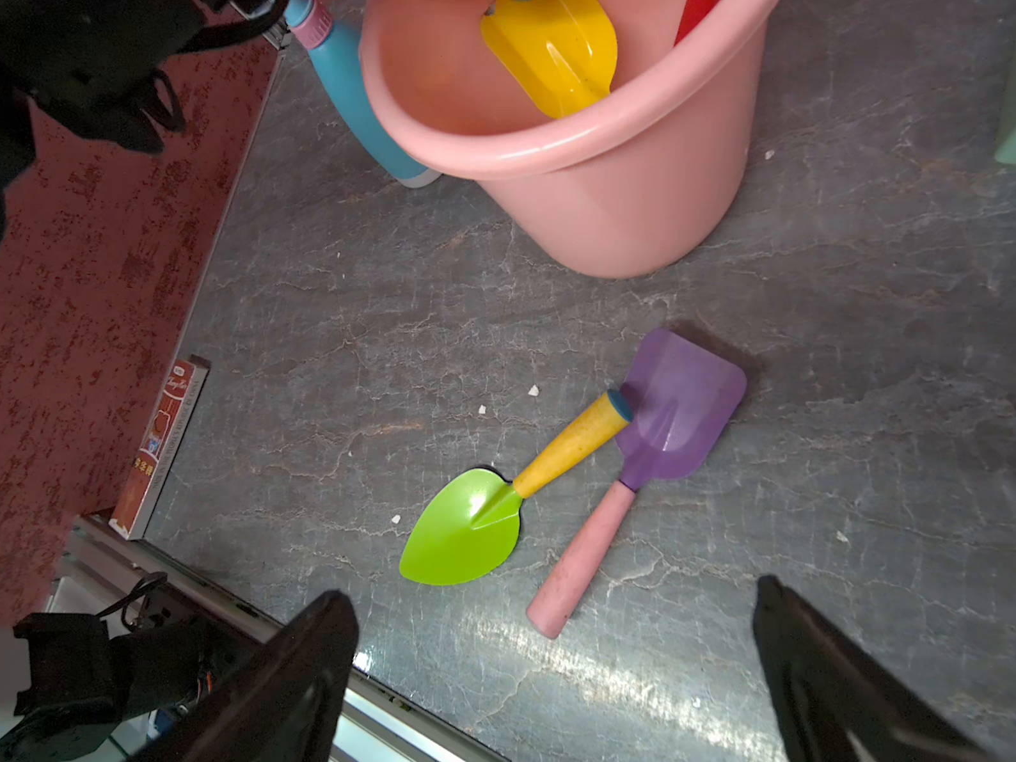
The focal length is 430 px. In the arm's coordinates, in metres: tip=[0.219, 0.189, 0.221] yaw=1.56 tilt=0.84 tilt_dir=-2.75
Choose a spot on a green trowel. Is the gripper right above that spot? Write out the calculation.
Green trowel: pixel (461, 526)
Where the gripper would land: (680, 547)
Offset right in the image ≈ -0.164 m
Offset up in the image ≈ 0.008 m
Image right, in the arm's axes = (cos(yaw), sin(yaw)) = (cos(1.56), sin(1.56)) = (0.011, 1.000)
Image up, in the arm's axes = (-sin(yaw), cos(yaw)) = (-1.000, 0.011)
Move = offset right × image right + offset up × image up = -0.164 × (0.011, 1.000) + 0.008 × (-1.000, 0.011) = (-0.010, -0.164) m
Goal = tip + move = (0.219, 0.189) + (-0.010, -0.164) = (0.209, 0.025) m
Distance to move = √((-0.010)² + (-0.164)²) = 0.164 m
Lined up (within 0.02 m)? 0.164 ≥ 0.02, so no
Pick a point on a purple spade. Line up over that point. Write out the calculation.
Purple spade: pixel (674, 405)
Where the gripper would land: (680, 547)
Offset right in the image ≈ 0.004 m
Offset up in the image ≈ 0.085 m
Image right, in the arm's axes = (cos(yaw), sin(yaw)) = (cos(1.56), sin(1.56)) = (0.011, 1.000)
Image up, in the arm's axes = (-sin(yaw), cos(yaw)) = (-1.000, 0.011)
Move = offset right × image right + offset up × image up = 0.004 × (0.011, 1.000) + 0.085 × (-1.000, 0.011) = (-0.085, 0.005) m
Goal = tip + move = (0.219, 0.189) + (-0.085, 0.005) = (0.134, 0.194) m
Distance to move = √((-0.085)² + 0.005²) = 0.085 m
Already lined up (within 0.02 m)? 0.085 ≥ 0.02, so no
